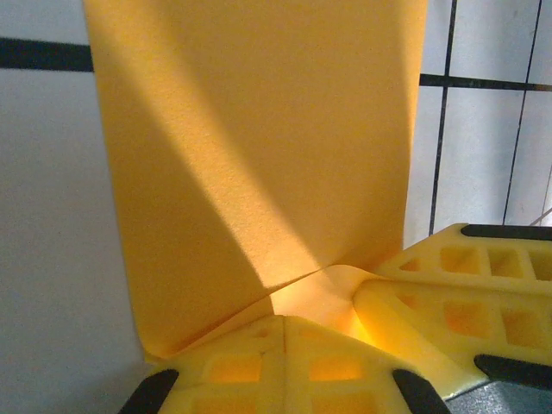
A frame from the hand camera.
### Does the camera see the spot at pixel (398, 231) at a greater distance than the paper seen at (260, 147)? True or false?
true

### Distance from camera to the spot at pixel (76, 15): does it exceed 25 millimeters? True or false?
true

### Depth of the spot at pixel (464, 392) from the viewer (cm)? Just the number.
8.3

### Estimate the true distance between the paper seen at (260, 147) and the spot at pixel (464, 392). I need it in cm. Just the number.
7.8

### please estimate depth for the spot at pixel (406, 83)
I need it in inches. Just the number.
4.4

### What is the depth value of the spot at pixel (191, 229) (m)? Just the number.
0.070

